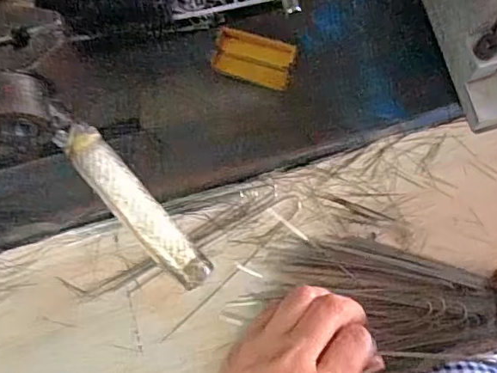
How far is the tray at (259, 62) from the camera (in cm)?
33.5
